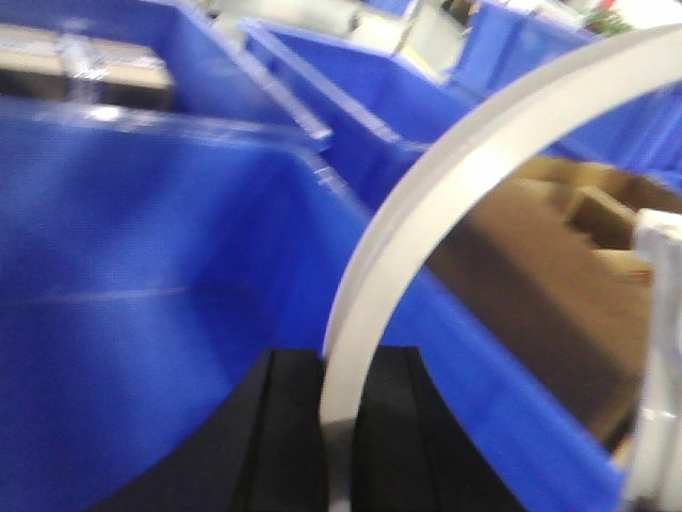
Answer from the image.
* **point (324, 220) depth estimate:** 16.4 inches
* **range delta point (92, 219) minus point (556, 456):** 5.4 inches
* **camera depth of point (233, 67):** 24.9 inches
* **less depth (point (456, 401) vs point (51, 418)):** Point (456, 401)
